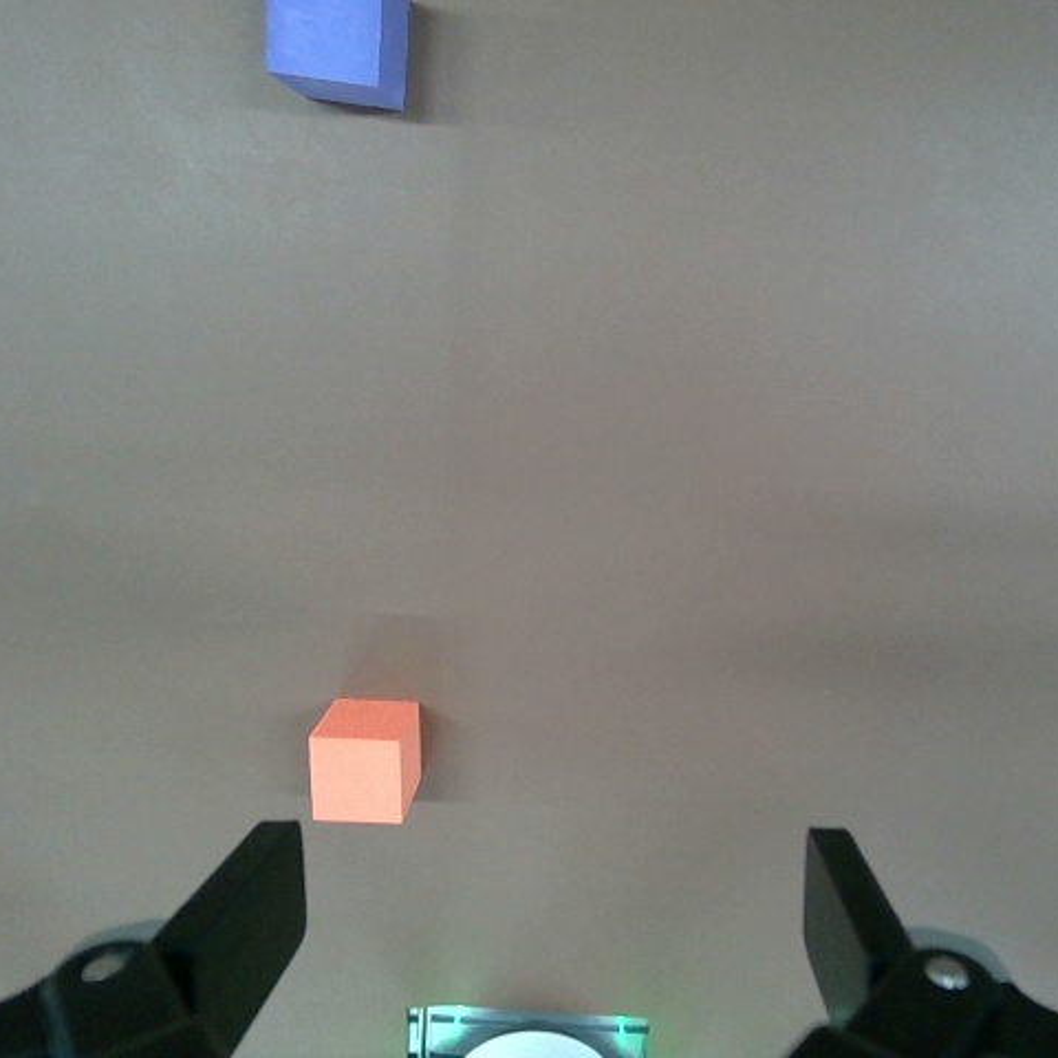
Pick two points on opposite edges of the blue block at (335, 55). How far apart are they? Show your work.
Actual size ~ 7.5 cm
Opposite edges: (267, 55), (406, 55)
Size in the image = 406 - 267 = 139 px
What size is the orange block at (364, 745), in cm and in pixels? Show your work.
Actual size ~ 8.3 cm
Opposite edges: (364, 699), (364, 821)
Size in the image = 821 - 699 = 122 px
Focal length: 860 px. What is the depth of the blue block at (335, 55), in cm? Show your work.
Depth = focal length * actual size / size in the image = 860 * 7.5 / 139 = 46.4 cm
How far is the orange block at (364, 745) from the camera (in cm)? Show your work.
Depth = focal length * actual size / size in the image = 860 * 8.3 / 122 = 58.5 cm
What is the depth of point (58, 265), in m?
0.53
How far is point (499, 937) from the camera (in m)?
0.67
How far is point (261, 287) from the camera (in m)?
0.53
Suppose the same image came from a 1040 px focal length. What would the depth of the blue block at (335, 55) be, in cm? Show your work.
Depth = focal length * actual size / size in the image = 1040 * 7.5 / 139 = 56.1 cm
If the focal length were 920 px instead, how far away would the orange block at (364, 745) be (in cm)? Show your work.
Depth = focal length * actual size / size in the image = 920 * 8.3 / 122 = 62.6 cm
